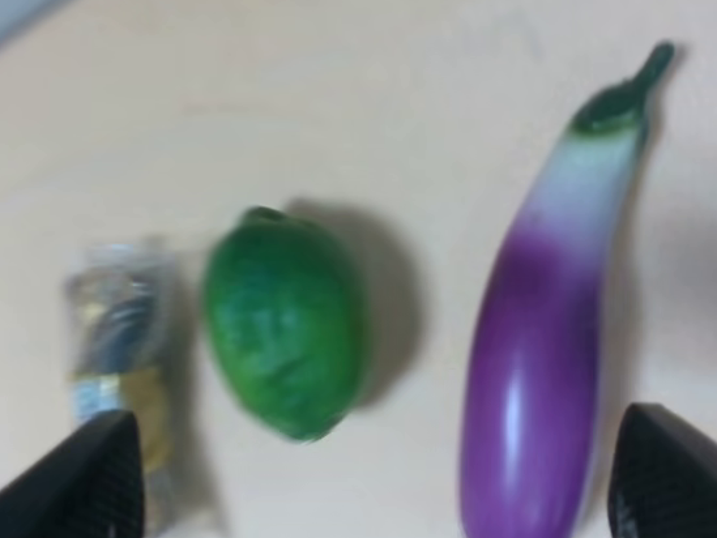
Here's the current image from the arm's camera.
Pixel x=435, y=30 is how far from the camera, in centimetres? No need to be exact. 24 centimeters.
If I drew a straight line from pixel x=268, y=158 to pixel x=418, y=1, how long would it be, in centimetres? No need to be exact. 7 centimeters.
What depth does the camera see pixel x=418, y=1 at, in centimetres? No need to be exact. 24 centimeters.
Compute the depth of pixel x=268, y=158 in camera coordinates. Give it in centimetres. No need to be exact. 26 centimeters.
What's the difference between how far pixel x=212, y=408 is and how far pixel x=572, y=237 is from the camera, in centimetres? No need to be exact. 8 centimeters.
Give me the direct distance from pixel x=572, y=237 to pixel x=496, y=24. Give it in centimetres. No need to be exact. 7 centimeters.
